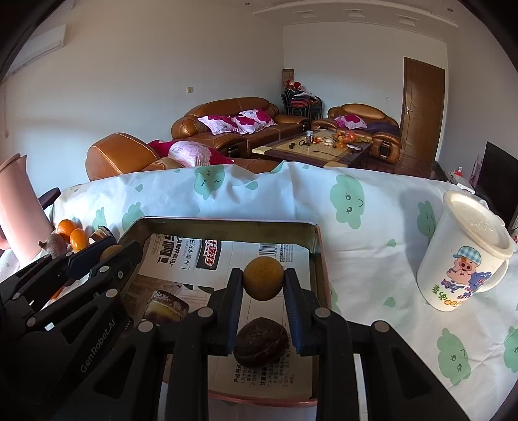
1. How wide must the gripper open to fit around the yellow fruit at (263, 282)?
about 0.9 in
2. depth of the dark fruit at (261, 342)
about 4.3 in
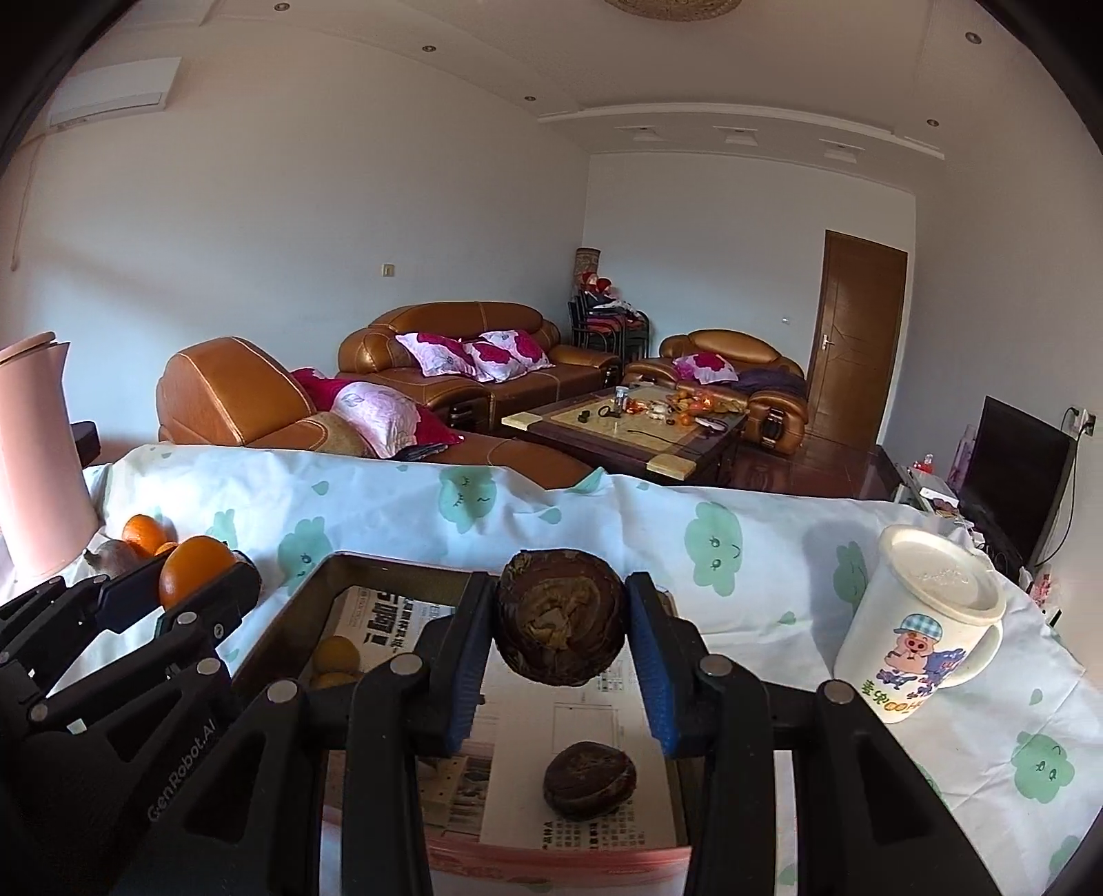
3. How wide must the gripper open to fit around the dark brown fruit?
about 1.3 in
4. depth of the dark brown fruit
about 4.0 in
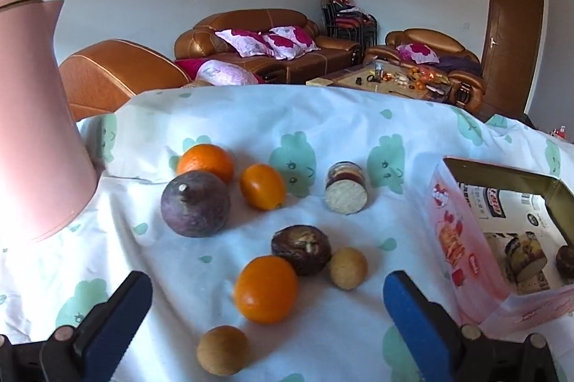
5. How wide must the gripper open to fit around the purple fruit at (195, 203)?
about 2.0 in
6. depth of the purple fruit at (195, 203)
about 7.1 in
